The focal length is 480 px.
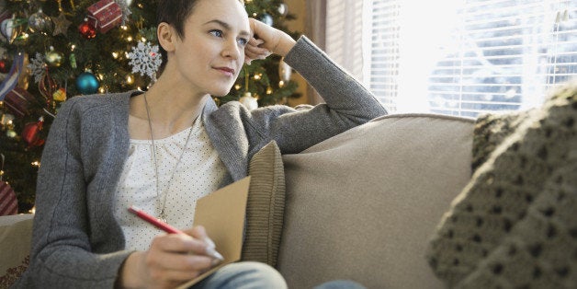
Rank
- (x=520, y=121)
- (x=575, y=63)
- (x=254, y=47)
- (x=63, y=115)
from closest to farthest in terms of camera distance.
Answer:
(x=520, y=121) → (x=63, y=115) → (x=254, y=47) → (x=575, y=63)

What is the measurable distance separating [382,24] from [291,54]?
1425 millimetres

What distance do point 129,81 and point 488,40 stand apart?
1684 mm

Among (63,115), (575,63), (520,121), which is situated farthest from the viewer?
(575,63)

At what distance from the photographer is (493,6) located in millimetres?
2197

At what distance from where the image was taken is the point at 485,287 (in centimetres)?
55

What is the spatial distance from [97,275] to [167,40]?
717mm

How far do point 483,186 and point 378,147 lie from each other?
0.35 meters

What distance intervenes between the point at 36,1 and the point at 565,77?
233 cm

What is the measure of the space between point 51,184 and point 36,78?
4.79ft

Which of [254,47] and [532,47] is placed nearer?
[254,47]

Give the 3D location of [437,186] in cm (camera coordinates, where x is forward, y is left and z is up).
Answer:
(83, -26, -7)

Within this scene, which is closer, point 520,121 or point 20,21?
point 520,121

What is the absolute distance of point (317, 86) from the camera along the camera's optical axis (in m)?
1.41

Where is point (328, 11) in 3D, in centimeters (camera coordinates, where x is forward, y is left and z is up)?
(266, -22, 73)

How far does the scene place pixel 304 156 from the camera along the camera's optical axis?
1146 millimetres

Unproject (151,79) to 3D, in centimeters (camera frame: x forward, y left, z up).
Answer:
(233, 66, 31)

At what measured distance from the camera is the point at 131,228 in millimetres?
1160

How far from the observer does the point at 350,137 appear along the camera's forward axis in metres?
1.12

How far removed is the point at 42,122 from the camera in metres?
2.37

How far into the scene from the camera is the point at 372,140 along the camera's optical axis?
3.39 feet

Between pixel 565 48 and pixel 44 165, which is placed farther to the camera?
pixel 565 48

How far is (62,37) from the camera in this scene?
2.36m
